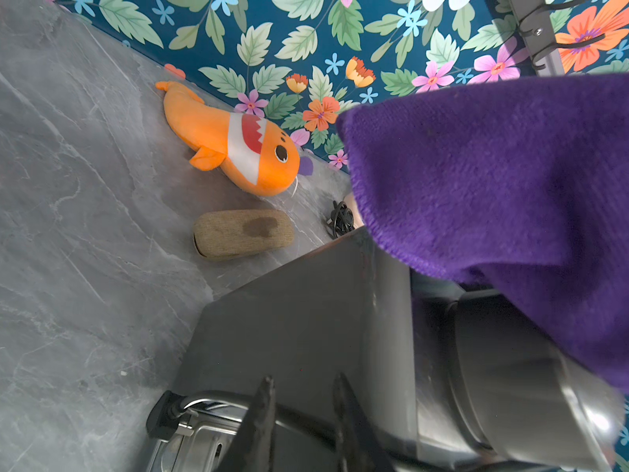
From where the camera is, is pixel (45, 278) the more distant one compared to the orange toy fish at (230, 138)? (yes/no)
No

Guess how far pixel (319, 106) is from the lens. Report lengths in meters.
0.521m

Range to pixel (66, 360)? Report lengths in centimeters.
23.3cm

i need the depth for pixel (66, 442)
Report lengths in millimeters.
217mm

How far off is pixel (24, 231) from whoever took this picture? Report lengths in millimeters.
242mm

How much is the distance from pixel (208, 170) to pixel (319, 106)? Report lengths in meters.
0.255m

